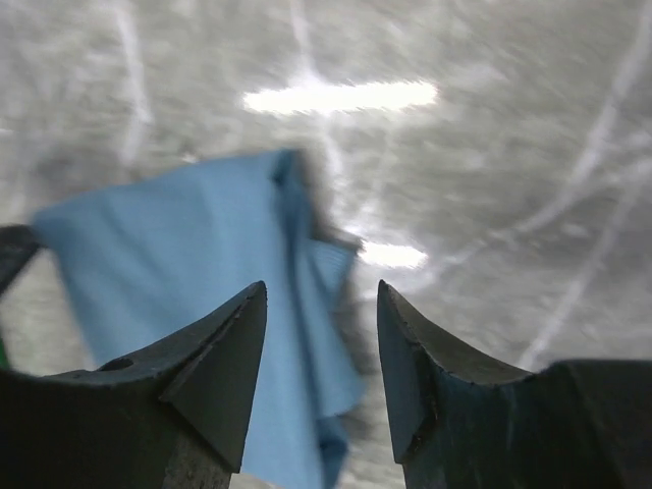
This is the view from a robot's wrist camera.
the point at x=21, y=182 distance from the point at x=350, y=199 (centimetres)	27
the point at x=98, y=44 distance from the point at x=184, y=424 (centimetres)	25
the point at x=70, y=272 distance from the point at x=22, y=276 (centimetres)	15
camera-nearest of the point at x=98, y=44 and the point at x=22, y=276	point at x=98, y=44
the point at x=325, y=286 depth from viewpoint (centimetres)	20
